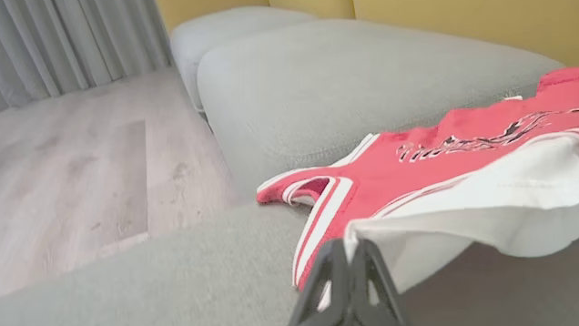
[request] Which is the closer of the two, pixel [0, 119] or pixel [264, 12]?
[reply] Pixel [264, 12].
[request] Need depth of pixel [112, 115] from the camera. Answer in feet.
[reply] 8.3 ft.
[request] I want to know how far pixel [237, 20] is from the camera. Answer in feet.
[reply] 6.7 ft.
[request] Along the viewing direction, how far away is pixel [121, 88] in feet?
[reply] 10.3 ft.
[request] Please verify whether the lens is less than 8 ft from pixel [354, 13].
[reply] Yes.
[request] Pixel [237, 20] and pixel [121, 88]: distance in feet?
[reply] 4.6 ft.
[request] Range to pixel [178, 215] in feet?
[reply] 4.2 ft.
